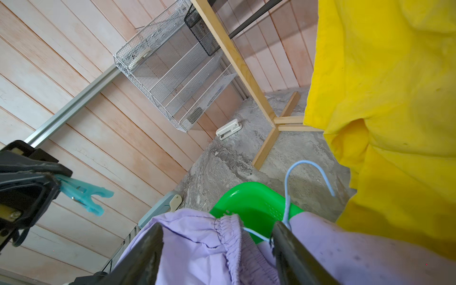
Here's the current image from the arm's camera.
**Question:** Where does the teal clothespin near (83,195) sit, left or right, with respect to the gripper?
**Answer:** Left.

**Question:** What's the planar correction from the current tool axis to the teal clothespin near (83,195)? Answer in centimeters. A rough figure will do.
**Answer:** 14 cm to the left, 3 cm down.

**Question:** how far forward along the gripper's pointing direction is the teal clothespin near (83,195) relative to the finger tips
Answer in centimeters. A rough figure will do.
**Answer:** 6 cm.

